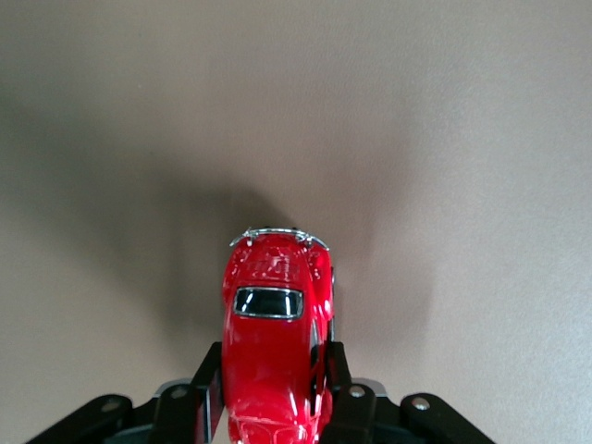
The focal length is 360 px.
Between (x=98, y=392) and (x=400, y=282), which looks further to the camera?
(x=98, y=392)

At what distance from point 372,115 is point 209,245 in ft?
0.28

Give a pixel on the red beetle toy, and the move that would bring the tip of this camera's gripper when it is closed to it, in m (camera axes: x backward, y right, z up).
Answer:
(270, 346), offset (0.038, 0.000, 0.020)

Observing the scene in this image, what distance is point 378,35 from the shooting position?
12.7cm

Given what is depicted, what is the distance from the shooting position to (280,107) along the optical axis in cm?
13.8

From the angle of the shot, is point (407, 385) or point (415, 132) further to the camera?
point (407, 385)

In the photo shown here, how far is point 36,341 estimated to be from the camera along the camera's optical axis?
0.18m

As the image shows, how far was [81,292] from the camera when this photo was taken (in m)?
0.17

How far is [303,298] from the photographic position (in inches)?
5.01

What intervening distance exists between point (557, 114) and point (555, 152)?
1.3 centimetres

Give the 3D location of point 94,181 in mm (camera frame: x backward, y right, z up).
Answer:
(-158, -91, 20)

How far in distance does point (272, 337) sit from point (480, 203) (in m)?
0.09

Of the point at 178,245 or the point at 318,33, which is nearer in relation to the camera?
the point at 318,33

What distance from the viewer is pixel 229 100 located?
0.14m

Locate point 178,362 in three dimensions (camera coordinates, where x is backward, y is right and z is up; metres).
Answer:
(-0.173, -0.058, -0.066)

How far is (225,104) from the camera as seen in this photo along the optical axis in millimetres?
142

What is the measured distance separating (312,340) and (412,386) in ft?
0.20

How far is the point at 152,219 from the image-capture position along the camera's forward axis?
158 mm
